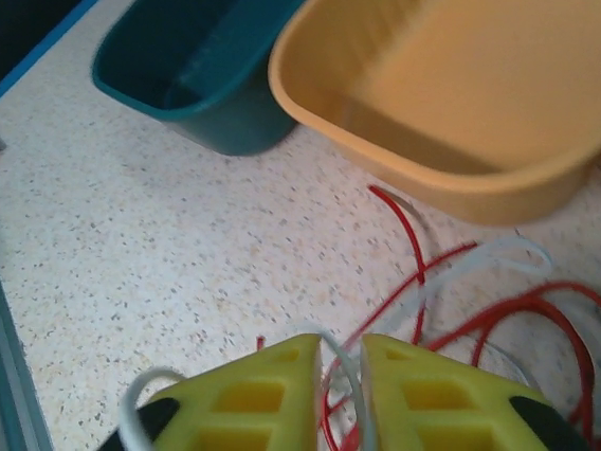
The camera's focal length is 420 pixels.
**Question:** Horizontal and vertical move so the jaws point at the orange tub at x=471, y=70?
**Answer:** right by 7.6 cm, up by 3.5 cm

**Question:** How much do the fingers need to go left or right to get in line with the dark teal tray at x=183, y=58?
**Answer:** left by 12.9 cm

**Question:** In the camera on the hand, the dark teal tray at x=183, y=58 is how much up or down from the gripper center line?
**Answer:** up by 2.7 cm

**Question:** How far away along the pointing direction is the orange tub at x=471, y=70 from the gripper fingertips?
**Answer:** 17.9 cm

